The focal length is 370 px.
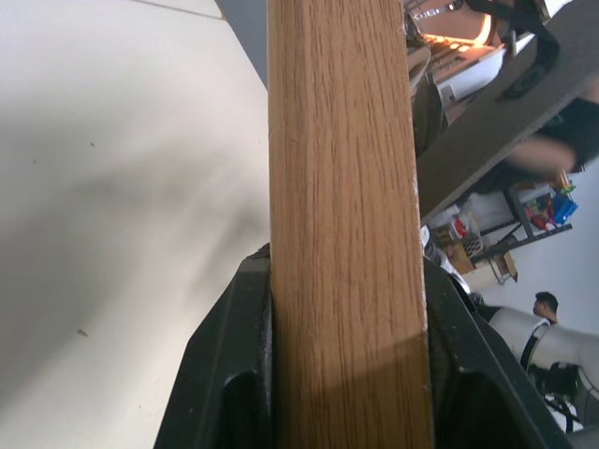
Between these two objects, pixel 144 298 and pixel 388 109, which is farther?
pixel 144 298

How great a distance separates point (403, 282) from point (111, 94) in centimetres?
29.7

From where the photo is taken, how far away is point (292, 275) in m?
0.066

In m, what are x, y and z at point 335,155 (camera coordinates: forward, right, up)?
(0.070, 0.007, 0.013)

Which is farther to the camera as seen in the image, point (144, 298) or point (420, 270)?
point (144, 298)

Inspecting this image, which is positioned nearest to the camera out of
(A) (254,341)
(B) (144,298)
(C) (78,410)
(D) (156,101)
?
(A) (254,341)

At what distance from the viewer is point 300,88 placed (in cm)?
7.3

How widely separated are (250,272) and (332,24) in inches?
2.16

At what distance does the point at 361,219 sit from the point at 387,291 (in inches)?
0.53

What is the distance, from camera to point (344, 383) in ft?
0.201

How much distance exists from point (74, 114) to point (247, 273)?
23.4 cm

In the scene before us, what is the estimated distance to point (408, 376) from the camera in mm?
62

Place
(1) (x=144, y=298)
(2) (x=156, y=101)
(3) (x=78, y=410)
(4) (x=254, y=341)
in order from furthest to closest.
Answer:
(2) (x=156, y=101), (1) (x=144, y=298), (3) (x=78, y=410), (4) (x=254, y=341)

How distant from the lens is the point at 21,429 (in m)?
0.156

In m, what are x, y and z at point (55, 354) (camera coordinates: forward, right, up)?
(0.179, -0.119, -0.063)

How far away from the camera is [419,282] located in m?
0.064

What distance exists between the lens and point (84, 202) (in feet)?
0.746

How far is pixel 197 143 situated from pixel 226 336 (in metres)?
0.325

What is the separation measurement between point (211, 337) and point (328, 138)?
4.2cm

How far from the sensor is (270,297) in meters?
0.072

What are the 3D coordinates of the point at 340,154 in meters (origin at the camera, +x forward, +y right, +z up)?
(0.070, 0.008, 0.013)

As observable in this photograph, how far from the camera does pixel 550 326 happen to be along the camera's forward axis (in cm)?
34.2

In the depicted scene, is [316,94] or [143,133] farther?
[143,133]
